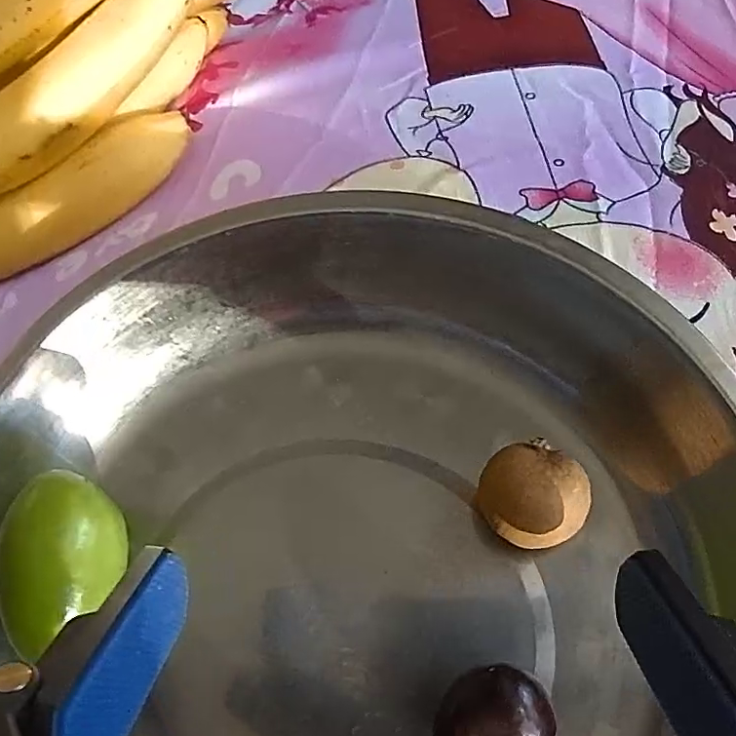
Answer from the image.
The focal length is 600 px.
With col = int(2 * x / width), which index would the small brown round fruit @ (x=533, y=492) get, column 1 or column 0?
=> column 1
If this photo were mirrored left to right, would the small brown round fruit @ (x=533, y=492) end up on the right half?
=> no
